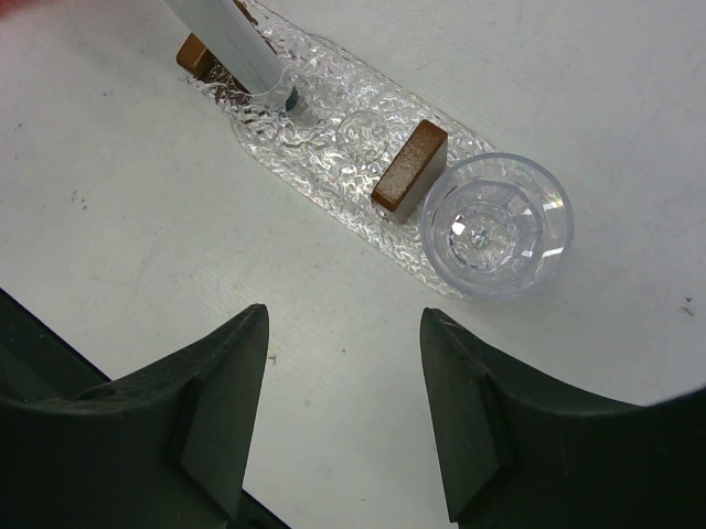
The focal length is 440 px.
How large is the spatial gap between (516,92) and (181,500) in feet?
1.149

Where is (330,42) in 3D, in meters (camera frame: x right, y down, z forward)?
(-0.017, -0.186, 0.364)

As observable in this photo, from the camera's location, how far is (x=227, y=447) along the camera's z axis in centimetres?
10.2

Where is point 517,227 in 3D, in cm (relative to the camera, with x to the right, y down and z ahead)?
(9.7, -2.1, 25.2)

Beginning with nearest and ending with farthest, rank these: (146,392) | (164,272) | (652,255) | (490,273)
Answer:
(146,392), (490,273), (652,255), (164,272)

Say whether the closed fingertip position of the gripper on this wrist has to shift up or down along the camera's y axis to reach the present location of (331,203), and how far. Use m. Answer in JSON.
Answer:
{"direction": "up", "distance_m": 0.068}

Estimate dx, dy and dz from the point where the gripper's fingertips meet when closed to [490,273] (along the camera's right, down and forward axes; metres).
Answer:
(0.084, -0.012, 0.103)

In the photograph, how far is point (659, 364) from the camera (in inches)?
12.08

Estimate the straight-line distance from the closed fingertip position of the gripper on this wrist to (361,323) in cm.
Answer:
20.2

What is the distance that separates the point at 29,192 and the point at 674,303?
564 millimetres

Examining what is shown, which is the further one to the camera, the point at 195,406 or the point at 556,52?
the point at 556,52

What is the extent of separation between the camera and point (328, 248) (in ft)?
1.172

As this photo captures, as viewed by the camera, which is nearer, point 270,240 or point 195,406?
point 195,406

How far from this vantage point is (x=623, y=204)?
0.316 metres

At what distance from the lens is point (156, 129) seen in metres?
0.393

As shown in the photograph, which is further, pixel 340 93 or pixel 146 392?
pixel 340 93

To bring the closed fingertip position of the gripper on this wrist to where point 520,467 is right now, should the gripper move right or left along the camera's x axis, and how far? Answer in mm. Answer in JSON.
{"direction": "right", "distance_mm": 28}

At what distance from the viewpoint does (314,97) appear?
36.1 cm

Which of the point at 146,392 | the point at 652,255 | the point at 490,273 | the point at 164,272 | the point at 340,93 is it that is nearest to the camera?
the point at 146,392

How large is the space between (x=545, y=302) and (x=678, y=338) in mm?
93

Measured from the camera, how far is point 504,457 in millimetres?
69

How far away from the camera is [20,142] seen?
422mm

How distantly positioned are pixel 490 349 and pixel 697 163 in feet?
1.026

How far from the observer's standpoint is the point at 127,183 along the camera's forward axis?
0.396 metres

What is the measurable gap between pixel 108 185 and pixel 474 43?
344 millimetres

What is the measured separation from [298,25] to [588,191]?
27.3 cm

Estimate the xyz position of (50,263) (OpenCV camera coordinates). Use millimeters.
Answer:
(-286, 1, 409)
